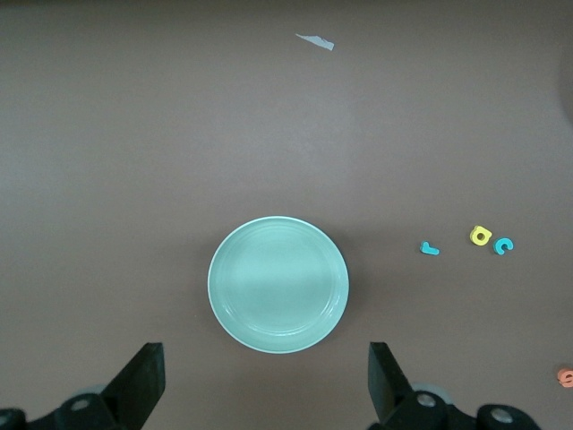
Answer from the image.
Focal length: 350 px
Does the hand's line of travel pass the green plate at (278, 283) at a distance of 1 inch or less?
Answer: no
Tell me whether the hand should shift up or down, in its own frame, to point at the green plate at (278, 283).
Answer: down
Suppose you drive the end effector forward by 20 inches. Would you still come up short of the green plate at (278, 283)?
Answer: no
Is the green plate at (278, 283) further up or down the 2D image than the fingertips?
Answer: up
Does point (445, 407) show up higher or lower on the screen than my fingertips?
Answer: lower
